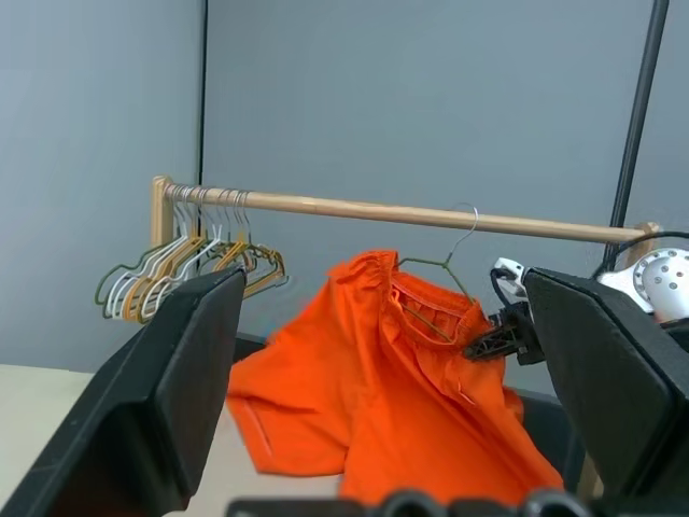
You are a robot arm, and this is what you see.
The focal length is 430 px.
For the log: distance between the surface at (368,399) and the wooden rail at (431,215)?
25.3 centimeters
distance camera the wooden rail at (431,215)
58.0 centimeters
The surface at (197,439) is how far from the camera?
7.6 centimeters
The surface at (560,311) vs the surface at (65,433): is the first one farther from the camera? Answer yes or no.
yes
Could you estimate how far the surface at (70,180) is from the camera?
86.8 centimeters
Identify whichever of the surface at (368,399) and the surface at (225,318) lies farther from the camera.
the surface at (368,399)
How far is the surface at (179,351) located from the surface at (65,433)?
1.8 centimeters
